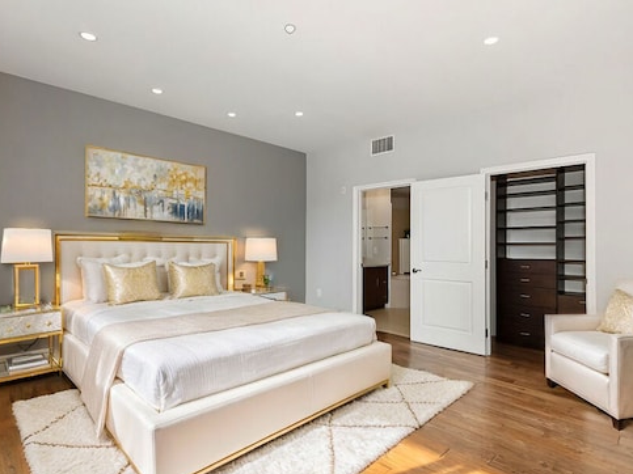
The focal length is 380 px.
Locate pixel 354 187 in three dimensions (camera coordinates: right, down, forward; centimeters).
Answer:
(55, -73, 567)

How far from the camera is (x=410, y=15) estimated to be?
2605mm

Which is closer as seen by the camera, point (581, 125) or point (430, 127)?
point (581, 125)

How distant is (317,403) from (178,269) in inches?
87.8

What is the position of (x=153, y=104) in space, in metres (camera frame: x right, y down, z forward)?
(-1.83, -1.49, 4.20)

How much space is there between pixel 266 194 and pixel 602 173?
4.03m

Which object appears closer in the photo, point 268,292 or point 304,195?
point 268,292

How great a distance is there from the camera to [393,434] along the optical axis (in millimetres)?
2446

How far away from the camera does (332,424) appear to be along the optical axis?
2.56 meters

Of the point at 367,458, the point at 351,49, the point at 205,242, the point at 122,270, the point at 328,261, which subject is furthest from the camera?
the point at 328,261

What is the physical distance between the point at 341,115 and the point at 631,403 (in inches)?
147

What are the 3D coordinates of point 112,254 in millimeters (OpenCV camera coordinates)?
(-2208, 190, 4012)

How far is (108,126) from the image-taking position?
4093mm

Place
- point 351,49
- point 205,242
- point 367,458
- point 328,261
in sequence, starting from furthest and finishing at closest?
1. point 328,261
2. point 205,242
3. point 351,49
4. point 367,458

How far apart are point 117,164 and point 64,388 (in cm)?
232

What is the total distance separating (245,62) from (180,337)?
2.32 meters

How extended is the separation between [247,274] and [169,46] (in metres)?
3.21

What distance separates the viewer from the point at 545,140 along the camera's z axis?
159 inches

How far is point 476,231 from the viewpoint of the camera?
4.42m

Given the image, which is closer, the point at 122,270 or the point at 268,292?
the point at 122,270

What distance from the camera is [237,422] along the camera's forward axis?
205 cm

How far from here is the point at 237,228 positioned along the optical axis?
17.5 ft

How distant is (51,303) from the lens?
363cm
